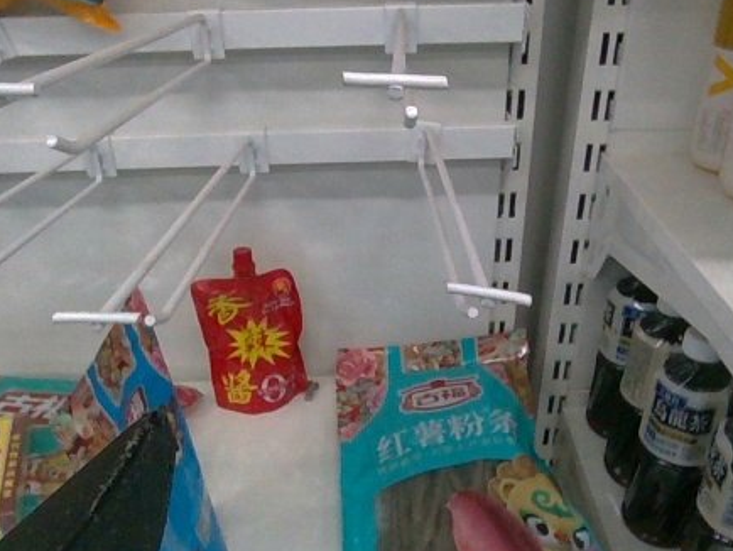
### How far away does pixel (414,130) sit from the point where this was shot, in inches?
22.8 in

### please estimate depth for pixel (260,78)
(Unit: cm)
57.0 cm

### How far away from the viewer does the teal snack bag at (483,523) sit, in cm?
48.5 cm

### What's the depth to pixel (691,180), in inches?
21.9 in

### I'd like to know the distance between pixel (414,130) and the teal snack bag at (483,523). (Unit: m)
0.319 m

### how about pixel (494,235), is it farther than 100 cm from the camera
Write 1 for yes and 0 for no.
0

